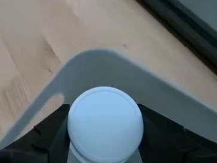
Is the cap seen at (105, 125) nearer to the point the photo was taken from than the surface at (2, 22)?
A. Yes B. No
A
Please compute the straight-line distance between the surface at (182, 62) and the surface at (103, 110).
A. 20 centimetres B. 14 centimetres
B
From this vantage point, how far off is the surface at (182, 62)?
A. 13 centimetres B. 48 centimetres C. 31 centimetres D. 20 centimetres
D
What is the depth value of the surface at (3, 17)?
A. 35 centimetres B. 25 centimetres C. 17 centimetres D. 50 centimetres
B
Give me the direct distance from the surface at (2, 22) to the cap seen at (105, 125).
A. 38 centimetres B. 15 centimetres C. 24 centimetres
C
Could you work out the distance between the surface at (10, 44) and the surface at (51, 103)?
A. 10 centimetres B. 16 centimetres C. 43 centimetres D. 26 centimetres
A
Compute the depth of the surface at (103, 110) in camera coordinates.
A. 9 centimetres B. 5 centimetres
A
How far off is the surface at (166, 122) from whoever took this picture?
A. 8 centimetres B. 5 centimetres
A
